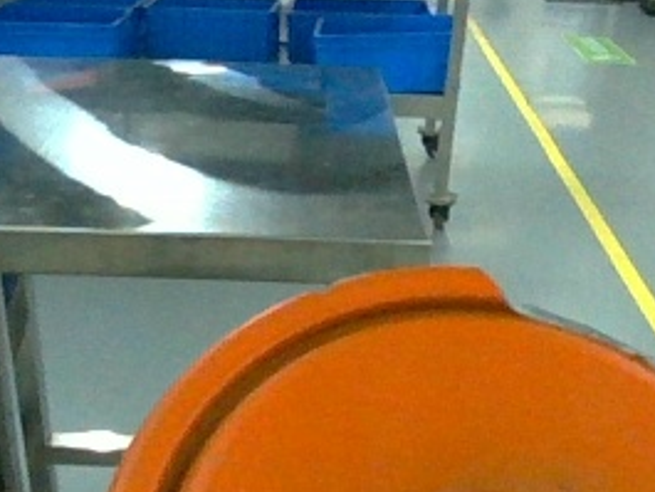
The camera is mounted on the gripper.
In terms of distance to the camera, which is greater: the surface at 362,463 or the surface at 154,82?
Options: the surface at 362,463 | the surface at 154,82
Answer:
the surface at 154,82
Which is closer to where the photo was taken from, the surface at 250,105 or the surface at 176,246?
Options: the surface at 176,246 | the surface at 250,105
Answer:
the surface at 176,246
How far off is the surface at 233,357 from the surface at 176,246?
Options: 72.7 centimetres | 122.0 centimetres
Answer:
72.7 centimetres
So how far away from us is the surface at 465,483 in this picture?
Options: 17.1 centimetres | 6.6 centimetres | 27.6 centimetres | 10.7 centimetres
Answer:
6.6 centimetres
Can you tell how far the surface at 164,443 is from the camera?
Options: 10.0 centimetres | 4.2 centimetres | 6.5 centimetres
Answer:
6.5 centimetres
